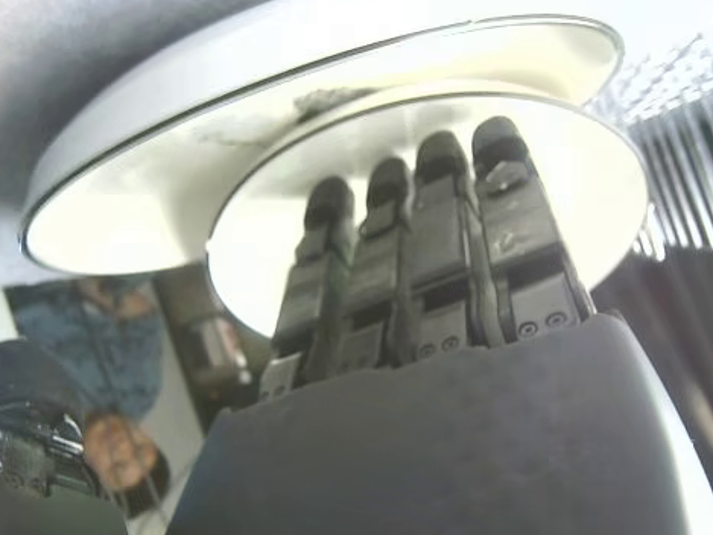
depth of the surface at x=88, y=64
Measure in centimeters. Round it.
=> 11 centimeters
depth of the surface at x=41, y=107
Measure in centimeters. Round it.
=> 12 centimeters
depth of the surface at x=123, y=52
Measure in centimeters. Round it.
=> 11 centimeters
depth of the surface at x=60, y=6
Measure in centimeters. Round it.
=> 9 centimeters
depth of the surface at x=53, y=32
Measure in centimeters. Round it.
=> 10 centimeters
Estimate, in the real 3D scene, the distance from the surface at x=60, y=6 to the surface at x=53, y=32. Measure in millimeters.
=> 8 millimeters
